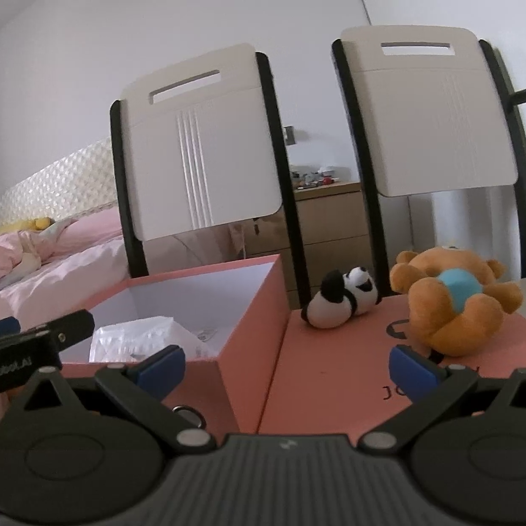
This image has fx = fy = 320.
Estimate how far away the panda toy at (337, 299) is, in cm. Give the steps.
True size ≈ 6.2 cm
Edges: (325, 276), (348, 320)
Apparent size = √((348 − 325)² + (320 − 276)²) = 50 px
Distance from the camera = focal length × true size / apparent size = 320 × 6.2 / 50 = 39.7 cm
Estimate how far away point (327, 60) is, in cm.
118.8
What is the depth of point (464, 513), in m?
0.033
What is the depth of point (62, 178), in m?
1.302
